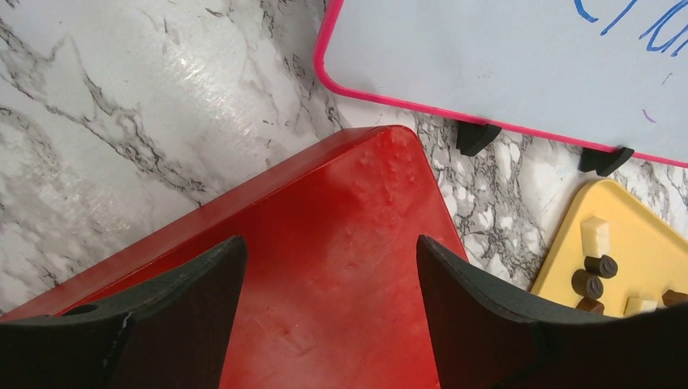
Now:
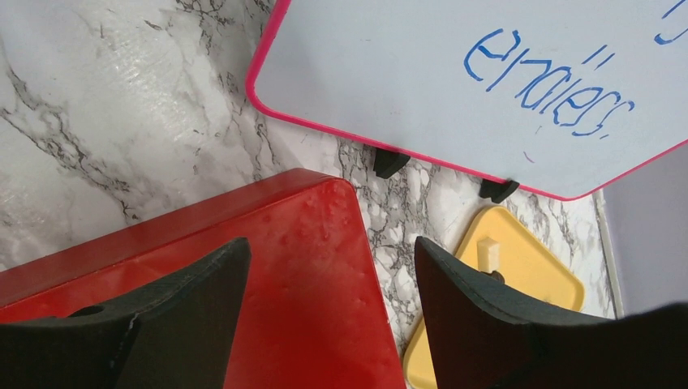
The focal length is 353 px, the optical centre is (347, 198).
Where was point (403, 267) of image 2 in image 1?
[496, 256]
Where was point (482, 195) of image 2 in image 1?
[583, 169]
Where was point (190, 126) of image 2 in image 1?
[259, 117]
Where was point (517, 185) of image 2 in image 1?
[631, 153]
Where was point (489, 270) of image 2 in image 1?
[598, 254]
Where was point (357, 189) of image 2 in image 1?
[439, 170]
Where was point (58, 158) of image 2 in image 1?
[136, 162]
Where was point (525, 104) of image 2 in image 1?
[652, 47]
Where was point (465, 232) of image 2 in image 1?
[565, 211]
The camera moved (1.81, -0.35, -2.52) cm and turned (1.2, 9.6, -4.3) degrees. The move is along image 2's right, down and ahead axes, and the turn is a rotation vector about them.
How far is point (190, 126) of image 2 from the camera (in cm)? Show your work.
Same point in image 1: (259, 117)
Lens distortion: small
Without the rotation = (259, 117) rotated by (-1.2, -9.6, 4.3) degrees = (200, 111)
Disparity in y = 111 - 126 = -15 px
Pixels from centre = 111 - 198 = -87 px
Depth = (focal length * move down - pixels from centre * move ahead) / disparity = (353 * (-0.35) - (-87) * (-2.52)) / (-15) = (-123.55 - 219.24) / (-15) = -342.79 / (-15) = 22.9 cm
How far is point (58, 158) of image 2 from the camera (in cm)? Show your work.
Same point in image 1: (136, 162)
Lens distortion: small
Without the rotation = (136, 162) rotated by (-1.2, -9.6, 4.3) degrees = (50, 145)
Disparity in y = 145 - 158 = -13 px
Pixels from centre = 145 - 198 = -53 px
Depth = (focal length * move down - pixels from centre * move ahead) / disparity = (353 * (-0.35) - (-53) * (-2.52)) / (-13) = (-123.55 - 133.56) / (-13) = -257.11 / (-13) = 19.8 cm
